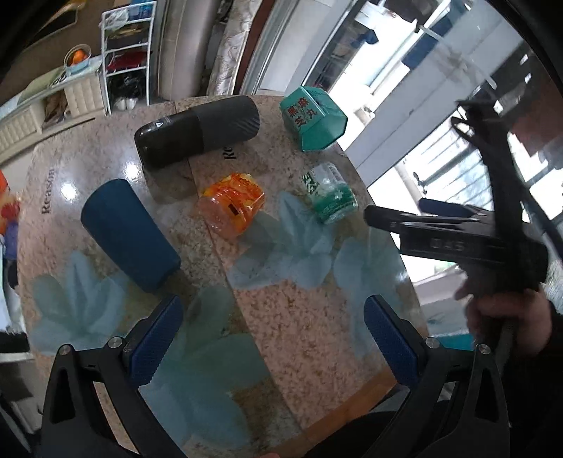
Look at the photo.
depth from camera for the spot at (368, 136)
Options: 247 mm | 413 mm | 689 mm | 148 mm
Answer: 689 mm
Between the spot at (331, 110) and the spot at (247, 84), which is at greater depth?
Options: the spot at (331, 110) | the spot at (247, 84)
Answer: the spot at (247, 84)
How far away does the spot at (184, 340) sit from the point where this was shot?
Options: 211 mm | 44 mm | 96 mm | 20 mm
Answer: 211 mm
Camera distance of the spot at (328, 87)?
Options: 1610 mm | 1010 mm
Answer: 1610 mm
Is the spot at (149, 218) in front of the spot at (443, 197), as seen from the camera?
Options: No | Yes
Answer: Yes
Between the spot at (247, 84) and the spot at (331, 110), what's the distance?
Options: 730 mm | 1449 mm
Answer: 1449 mm
The spot at (368, 136) is how far from the spot at (328, 87)?
Options: 6056 mm | 1350 mm | 2860 mm
Answer: 1350 mm
